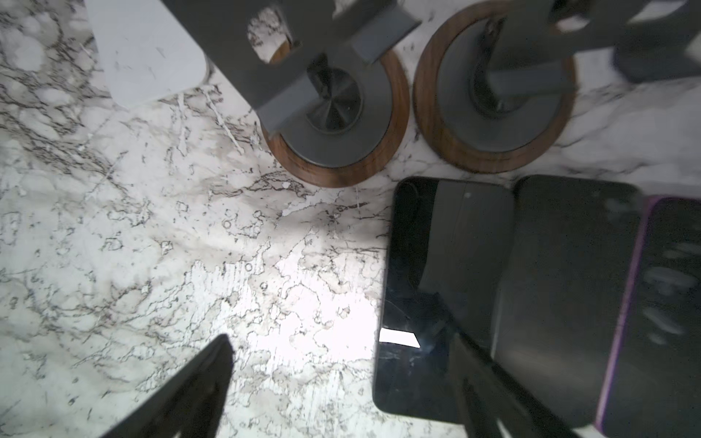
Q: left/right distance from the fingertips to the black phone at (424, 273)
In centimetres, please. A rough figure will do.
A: It's 5 cm to the right.
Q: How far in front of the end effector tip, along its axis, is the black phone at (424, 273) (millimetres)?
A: The black phone at (424, 273): 57 mm.
